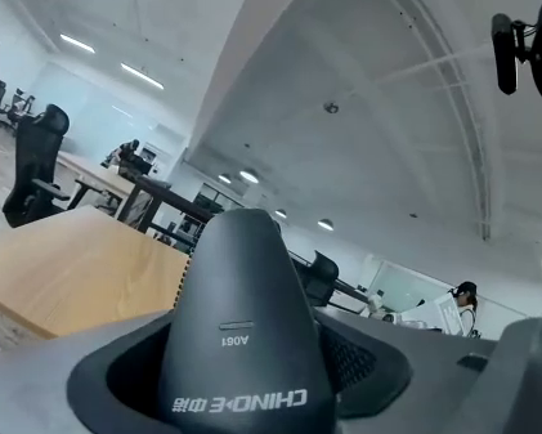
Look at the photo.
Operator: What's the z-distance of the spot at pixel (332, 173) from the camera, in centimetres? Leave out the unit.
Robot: 434.2
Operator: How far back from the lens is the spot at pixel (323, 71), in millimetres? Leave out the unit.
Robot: 2315
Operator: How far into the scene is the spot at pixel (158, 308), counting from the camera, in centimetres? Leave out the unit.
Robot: 43.1
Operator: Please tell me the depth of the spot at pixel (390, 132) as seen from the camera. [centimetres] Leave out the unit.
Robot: 267.2
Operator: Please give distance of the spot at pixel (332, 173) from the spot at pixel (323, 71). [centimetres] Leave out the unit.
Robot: 234.8
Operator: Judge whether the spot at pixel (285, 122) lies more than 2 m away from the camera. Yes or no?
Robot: Yes.
